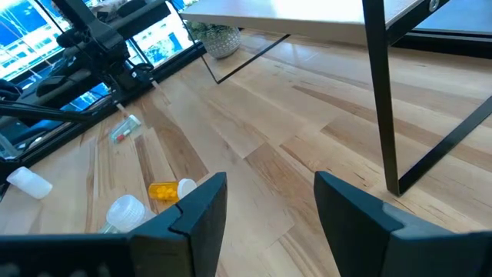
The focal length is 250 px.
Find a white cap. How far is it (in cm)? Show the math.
Position in the image: (187, 185)
Edge pixels: (177, 192), (192, 181)
Size in the image = sqrt((192 - 177)^2 + (192 - 181)^2) = 19 px
Physical size: about 2.1 cm
Depth = focal length * physical size / size in the image = 250 * 2.1 / 19 = 27.6 cm
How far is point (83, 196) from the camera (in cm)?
40.8
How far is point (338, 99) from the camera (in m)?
0.323
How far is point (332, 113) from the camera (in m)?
0.308
